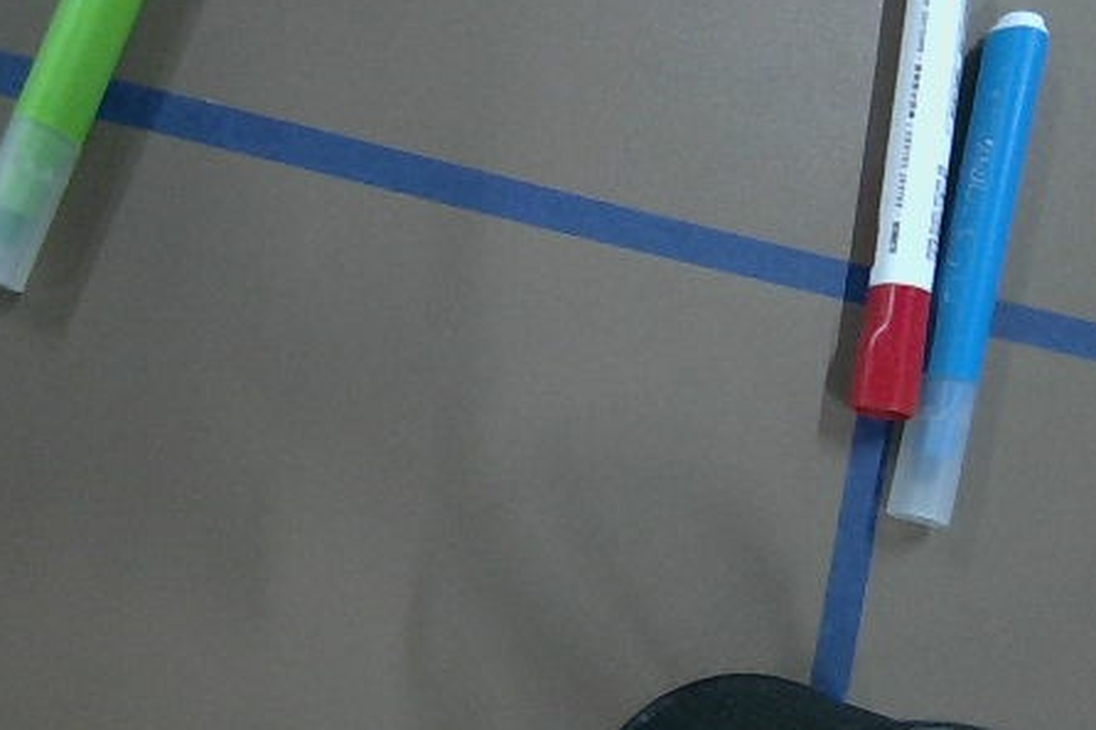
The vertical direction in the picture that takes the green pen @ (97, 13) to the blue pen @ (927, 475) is down.
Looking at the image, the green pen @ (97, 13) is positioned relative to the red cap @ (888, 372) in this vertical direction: up.
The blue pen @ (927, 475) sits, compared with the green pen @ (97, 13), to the right in the photo.
